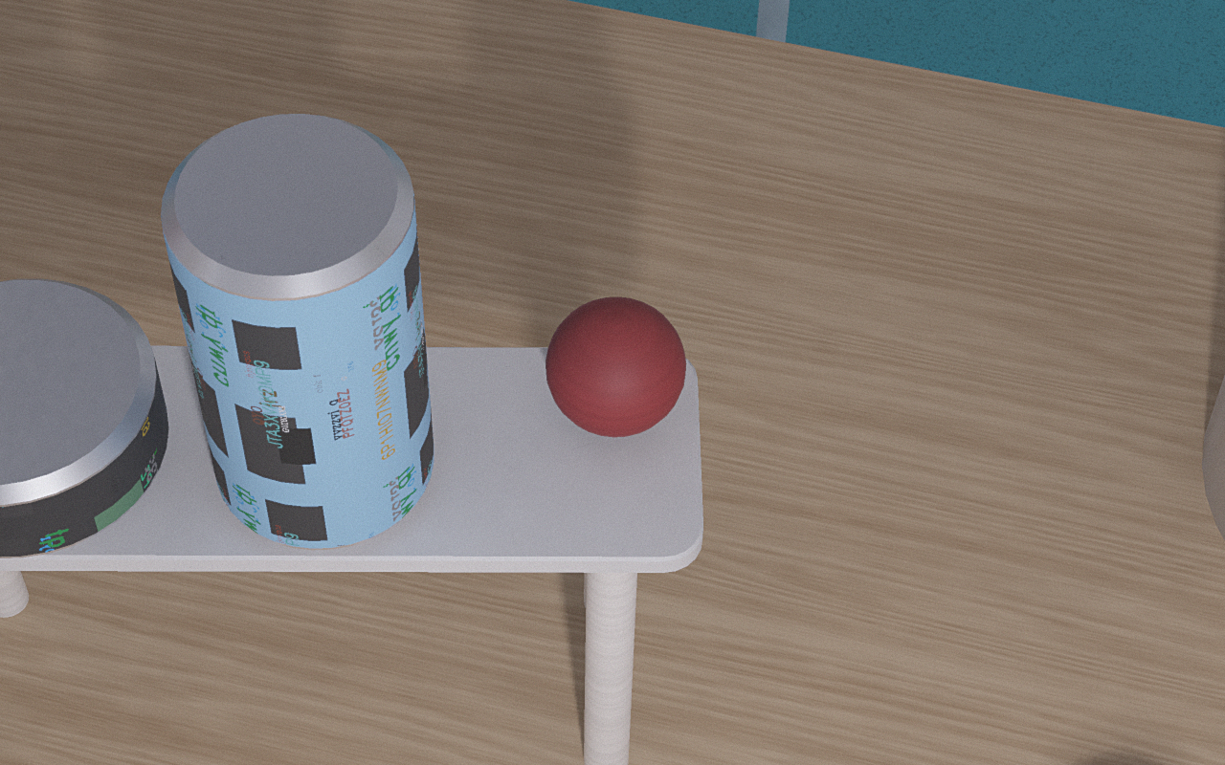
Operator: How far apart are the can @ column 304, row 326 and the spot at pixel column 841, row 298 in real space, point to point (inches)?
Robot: 14.7 inches.
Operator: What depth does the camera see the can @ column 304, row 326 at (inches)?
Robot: 22.2 inches.
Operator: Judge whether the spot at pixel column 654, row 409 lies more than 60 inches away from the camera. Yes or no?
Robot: No.
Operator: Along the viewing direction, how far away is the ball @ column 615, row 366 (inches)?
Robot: 25.4 inches.
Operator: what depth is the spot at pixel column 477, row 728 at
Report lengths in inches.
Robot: 30.2 inches.
